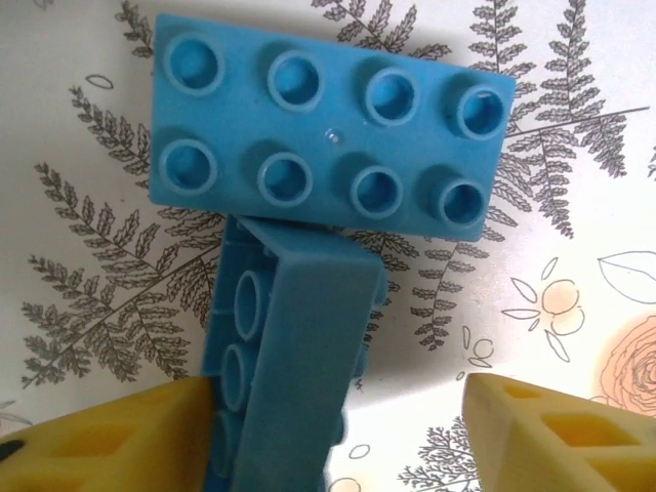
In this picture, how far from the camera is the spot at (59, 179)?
8.6 centimeters

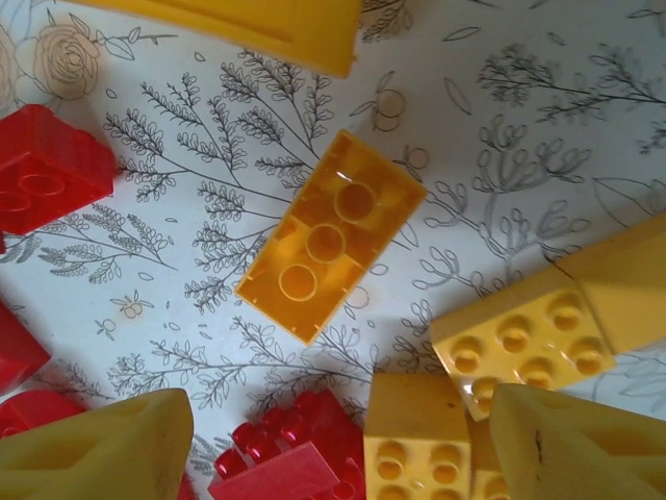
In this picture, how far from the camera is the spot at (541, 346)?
12.7 centimeters

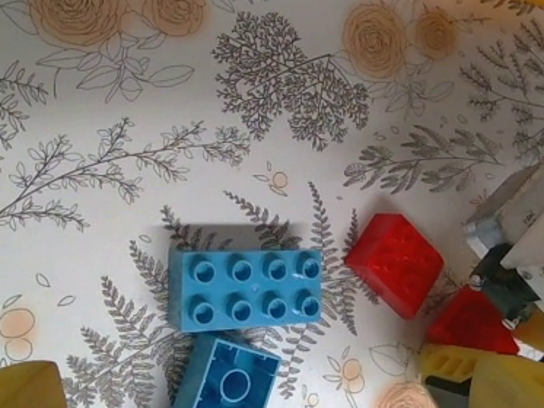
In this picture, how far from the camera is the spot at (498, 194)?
21.8 centimeters

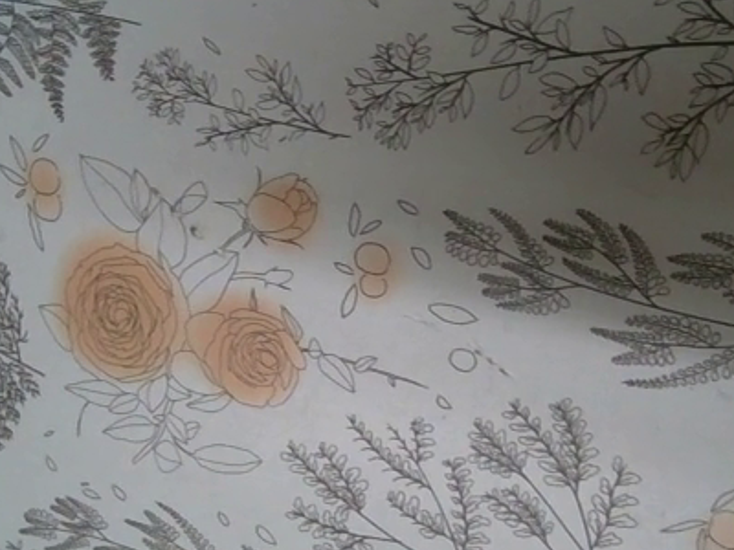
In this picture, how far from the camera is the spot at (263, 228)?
18.1 centimeters

